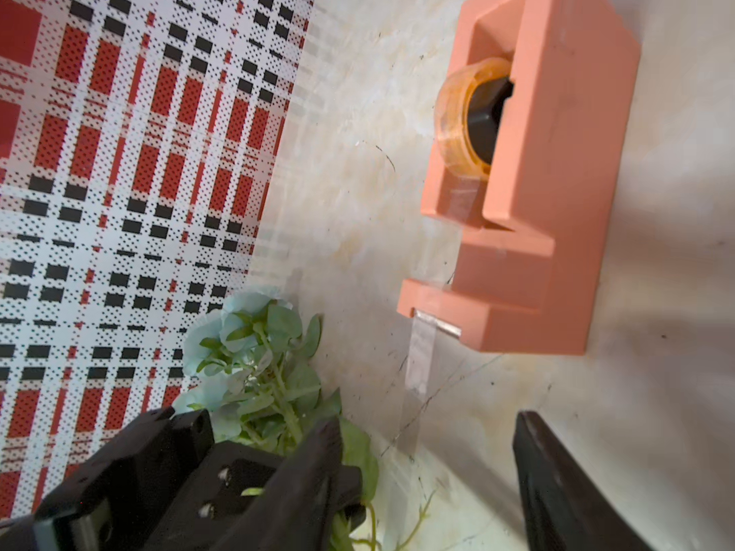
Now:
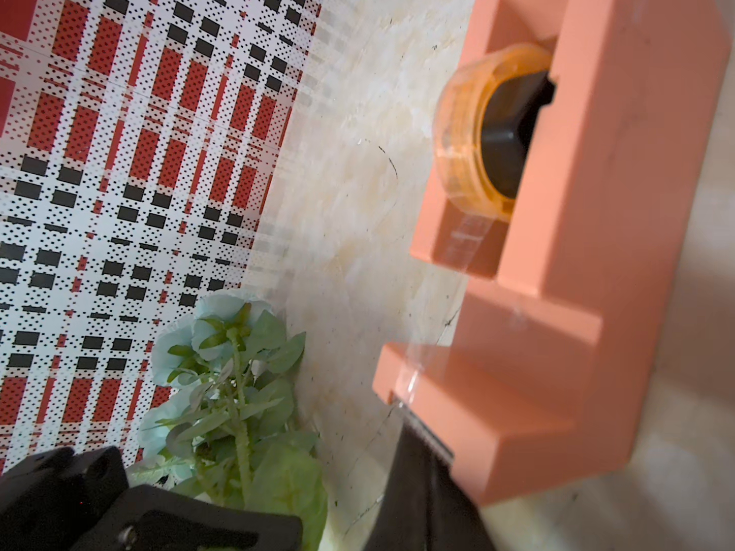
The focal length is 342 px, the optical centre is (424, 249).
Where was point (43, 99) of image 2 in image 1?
[47, 120]
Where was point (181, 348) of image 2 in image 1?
[210, 340]
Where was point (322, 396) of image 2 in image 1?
[337, 368]
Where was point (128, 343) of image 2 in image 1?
[136, 351]
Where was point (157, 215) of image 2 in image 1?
[159, 226]
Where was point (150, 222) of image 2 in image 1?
[153, 233]
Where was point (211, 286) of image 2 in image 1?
[214, 292]
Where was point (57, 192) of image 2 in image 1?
[63, 208]
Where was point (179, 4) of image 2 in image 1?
[173, 25]
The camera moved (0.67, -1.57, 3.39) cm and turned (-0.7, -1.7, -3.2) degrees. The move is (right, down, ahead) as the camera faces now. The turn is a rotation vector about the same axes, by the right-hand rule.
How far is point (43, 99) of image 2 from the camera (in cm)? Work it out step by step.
Same point in image 1: (47, 120)
Lens distortion: small, but non-square pixels can throw off triangulation
Depth ≈ 44.2 cm
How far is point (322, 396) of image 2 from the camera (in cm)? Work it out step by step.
Same point in image 1: (337, 368)
Lens distortion: small, but non-square pixels can throw off triangulation
Depth ≈ 24.2 cm
